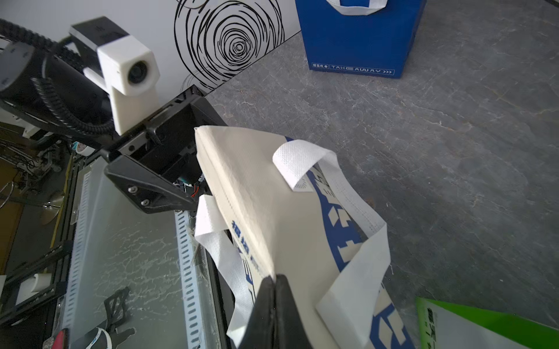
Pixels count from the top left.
Prompt: In the wrist camera image, what side-to-side and up-down translation aligns the tool tip with the bag at <284, 200>, in m?
Response: right: 0.005m and up: 0.019m

Prompt: Would the bag at <284, 200> remain out ahead of the end effector after it moves 0.016m forward? Yes or no?
Response: yes

